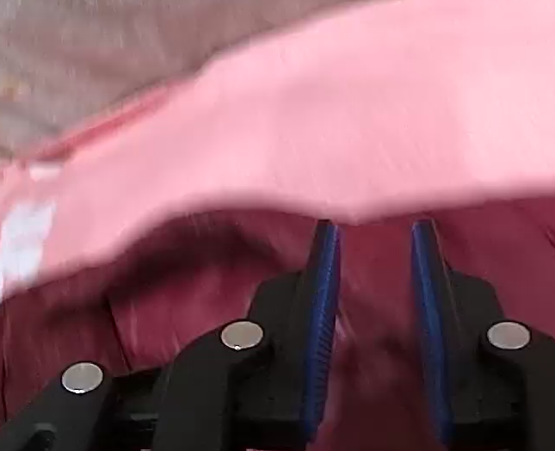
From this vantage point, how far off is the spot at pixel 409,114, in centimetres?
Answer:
24.0
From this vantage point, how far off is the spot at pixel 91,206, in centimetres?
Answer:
36.9
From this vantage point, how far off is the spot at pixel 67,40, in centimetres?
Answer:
31.5
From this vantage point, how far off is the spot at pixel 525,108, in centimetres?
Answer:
21.0
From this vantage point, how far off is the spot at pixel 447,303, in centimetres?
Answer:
8.9
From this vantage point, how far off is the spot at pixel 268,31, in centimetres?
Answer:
31.8
